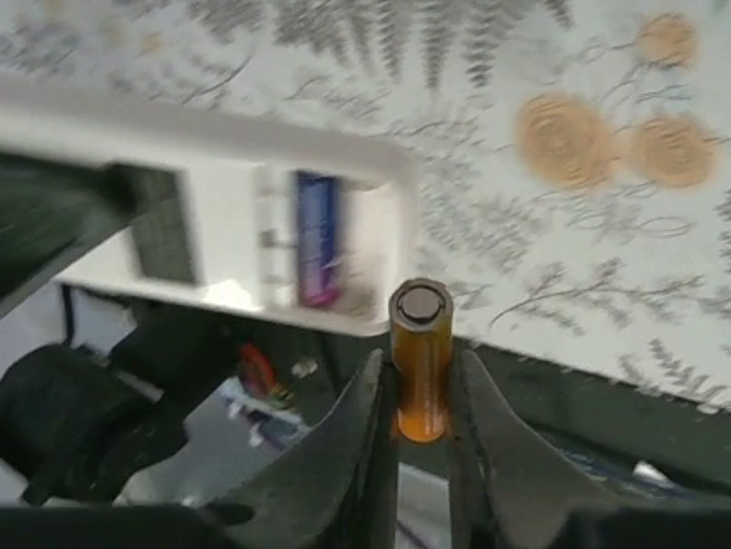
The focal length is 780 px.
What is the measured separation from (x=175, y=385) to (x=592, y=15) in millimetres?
329

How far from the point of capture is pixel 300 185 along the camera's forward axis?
17.2 cm

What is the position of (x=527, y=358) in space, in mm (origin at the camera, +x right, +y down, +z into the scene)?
(78, 40, 367)

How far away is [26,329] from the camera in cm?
76.9

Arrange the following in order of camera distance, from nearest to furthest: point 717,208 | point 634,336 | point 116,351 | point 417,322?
point 417,322
point 717,208
point 634,336
point 116,351

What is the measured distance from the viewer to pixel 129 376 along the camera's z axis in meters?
0.468

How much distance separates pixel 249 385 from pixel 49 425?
0.148 metres

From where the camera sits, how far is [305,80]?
349mm

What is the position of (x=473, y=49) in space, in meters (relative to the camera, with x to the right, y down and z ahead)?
(0.040, -0.083, 0.285)

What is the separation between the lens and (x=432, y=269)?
1.220ft

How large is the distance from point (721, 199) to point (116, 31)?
0.311 metres

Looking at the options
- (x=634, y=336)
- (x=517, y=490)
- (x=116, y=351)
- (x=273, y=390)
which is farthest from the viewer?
(x=273, y=390)

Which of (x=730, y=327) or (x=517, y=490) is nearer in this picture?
(x=517, y=490)

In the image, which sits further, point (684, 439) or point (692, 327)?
point (684, 439)

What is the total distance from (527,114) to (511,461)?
8.62 inches

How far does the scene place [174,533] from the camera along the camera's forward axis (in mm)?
34

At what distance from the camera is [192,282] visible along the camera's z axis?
198 millimetres

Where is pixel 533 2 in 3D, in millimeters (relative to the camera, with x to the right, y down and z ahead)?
(57, -92, 260)

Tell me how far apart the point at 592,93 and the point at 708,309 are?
0.312 ft

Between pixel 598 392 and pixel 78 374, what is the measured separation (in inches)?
10.94

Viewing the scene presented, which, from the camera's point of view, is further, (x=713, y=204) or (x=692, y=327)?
(x=692, y=327)

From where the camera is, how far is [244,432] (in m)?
0.603

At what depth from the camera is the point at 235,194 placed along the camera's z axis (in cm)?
17.7
